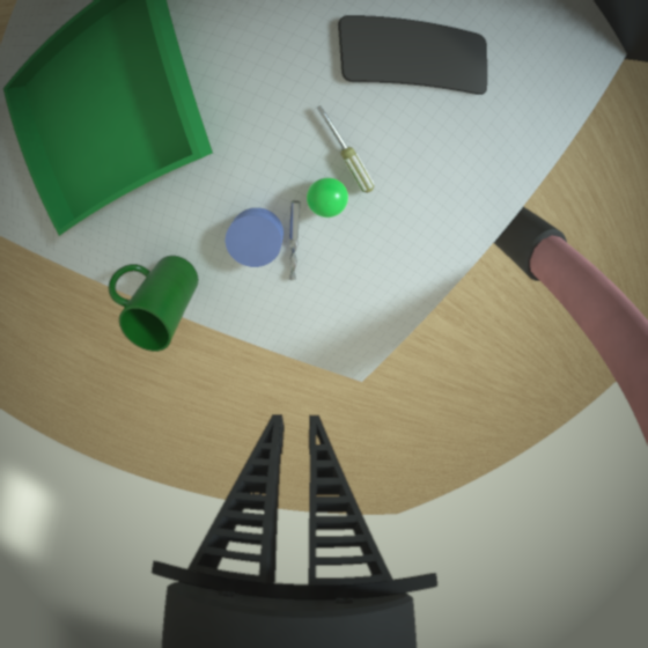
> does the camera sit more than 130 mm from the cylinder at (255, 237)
yes
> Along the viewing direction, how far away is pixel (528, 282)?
Relative to the camera, pixel (528, 282) sits at a depth of 1365 mm.
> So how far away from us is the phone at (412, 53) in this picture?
The z-distance from the camera to the phone at (412, 53) is 186 mm.
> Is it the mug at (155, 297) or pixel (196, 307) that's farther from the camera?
Of the mug at (155, 297) and pixel (196, 307), the more remote from the camera is pixel (196, 307).
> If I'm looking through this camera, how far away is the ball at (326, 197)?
Looking through the camera, the ball at (326, 197) is about 259 mm away.
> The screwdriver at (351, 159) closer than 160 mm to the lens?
no
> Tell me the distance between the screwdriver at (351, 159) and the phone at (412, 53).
The screwdriver at (351, 159) and the phone at (412, 53) are 136 mm apart.
